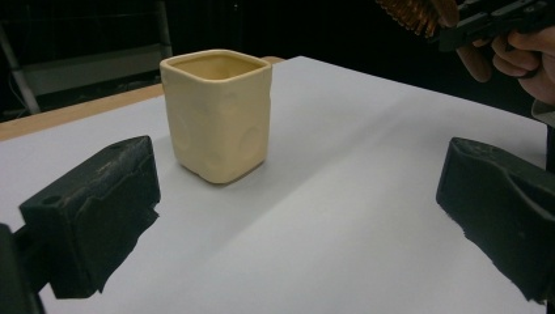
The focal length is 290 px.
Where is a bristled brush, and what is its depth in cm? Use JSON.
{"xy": [423, 16], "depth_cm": 25.7}
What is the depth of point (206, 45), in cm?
229.5
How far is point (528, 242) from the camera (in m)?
0.06
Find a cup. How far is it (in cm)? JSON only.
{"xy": [216, 81], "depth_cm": 22.0}
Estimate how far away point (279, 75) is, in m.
0.58
